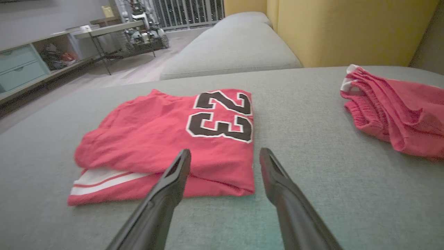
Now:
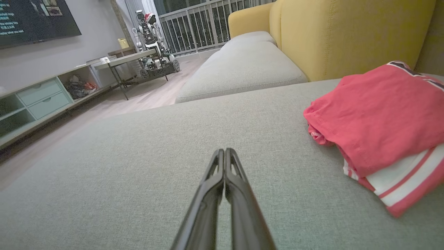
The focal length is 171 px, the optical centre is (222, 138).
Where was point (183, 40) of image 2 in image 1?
[174, 14]
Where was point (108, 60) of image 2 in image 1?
[89, 29]
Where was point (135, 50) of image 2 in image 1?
[120, 21]
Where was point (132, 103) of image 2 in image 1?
[115, 78]
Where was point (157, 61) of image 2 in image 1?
[145, 35]
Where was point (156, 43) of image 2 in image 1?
[144, 15]
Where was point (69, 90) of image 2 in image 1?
[45, 60]
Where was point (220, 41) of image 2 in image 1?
[214, 19]
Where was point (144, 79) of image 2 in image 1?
[129, 53]
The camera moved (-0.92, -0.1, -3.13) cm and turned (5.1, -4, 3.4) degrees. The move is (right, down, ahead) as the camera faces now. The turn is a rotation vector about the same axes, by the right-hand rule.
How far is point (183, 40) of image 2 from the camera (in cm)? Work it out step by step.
Match in image 1: (174, 14)
Lens distortion: small
With the camera's turn undone = (174, 14) rotated by (-5.1, 4, -3.4) degrees = (183, 40)
Shift in x = 183 - 183 = 0 px, too small to triangulate
Depth by eye ≈ 386.6 cm
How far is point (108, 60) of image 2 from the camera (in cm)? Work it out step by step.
Match in image 1: (89, 29)
Lens distortion: too large to triangulate
Depth by eye ≈ 199.8 cm
